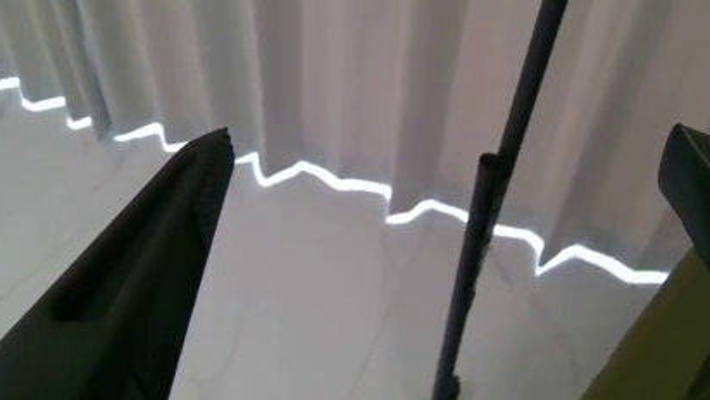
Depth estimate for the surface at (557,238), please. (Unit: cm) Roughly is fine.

144

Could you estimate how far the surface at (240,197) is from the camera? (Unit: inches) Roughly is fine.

63

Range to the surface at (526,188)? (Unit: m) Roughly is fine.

1.43

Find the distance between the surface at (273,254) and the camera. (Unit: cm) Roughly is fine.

148

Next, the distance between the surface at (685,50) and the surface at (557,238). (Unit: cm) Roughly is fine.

57

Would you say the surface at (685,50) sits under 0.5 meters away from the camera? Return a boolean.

False

